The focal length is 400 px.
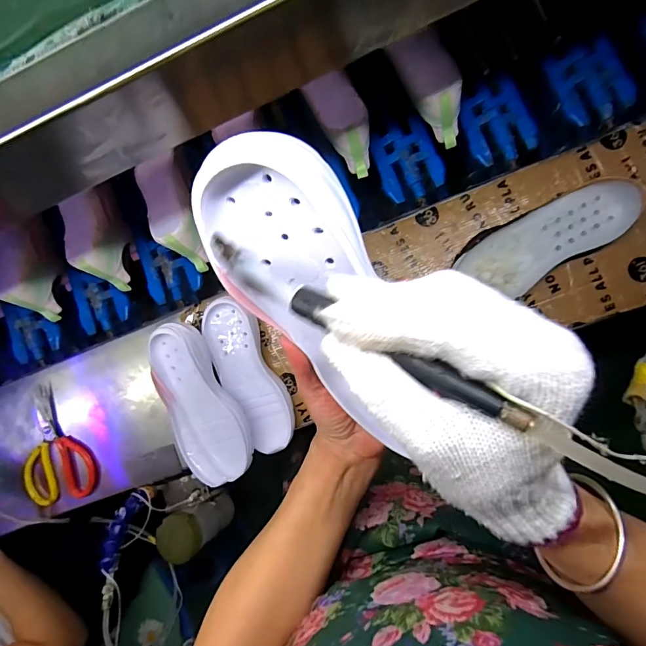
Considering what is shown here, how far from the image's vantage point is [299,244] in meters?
0.225

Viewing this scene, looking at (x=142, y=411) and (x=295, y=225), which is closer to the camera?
(x=295, y=225)

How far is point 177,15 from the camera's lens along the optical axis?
0.226 meters

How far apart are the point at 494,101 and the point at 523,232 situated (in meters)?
0.203

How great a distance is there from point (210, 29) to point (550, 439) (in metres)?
0.271

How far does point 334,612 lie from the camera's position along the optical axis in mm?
262

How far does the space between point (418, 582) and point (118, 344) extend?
1.875ft

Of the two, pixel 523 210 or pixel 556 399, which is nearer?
pixel 556 399

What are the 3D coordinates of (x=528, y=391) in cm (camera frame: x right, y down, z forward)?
(7.5, 2.5, 14.7)

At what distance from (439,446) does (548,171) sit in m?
0.515

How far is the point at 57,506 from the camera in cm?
67.9

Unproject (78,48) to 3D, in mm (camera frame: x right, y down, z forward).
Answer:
(-146, -165, 241)

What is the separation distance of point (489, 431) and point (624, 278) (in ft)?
1.651

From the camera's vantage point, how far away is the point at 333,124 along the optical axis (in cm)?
53.4

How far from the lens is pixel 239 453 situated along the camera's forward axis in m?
0.554

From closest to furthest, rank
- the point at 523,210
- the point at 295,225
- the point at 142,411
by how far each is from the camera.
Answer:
the point at 295,225, the point at 523,210, the point at 142,411

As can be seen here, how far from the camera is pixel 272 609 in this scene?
0.301 m

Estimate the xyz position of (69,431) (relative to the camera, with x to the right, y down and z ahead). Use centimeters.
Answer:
(-41.0, 17.6, 65.2)

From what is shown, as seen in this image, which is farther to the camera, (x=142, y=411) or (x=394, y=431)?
(x=142, y=411)

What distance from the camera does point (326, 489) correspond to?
31.2cm

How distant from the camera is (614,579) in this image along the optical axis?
20.9 centimetres

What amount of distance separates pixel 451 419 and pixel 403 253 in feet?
1.436

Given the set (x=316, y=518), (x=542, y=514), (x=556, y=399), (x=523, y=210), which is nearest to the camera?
(x=556, y=399)
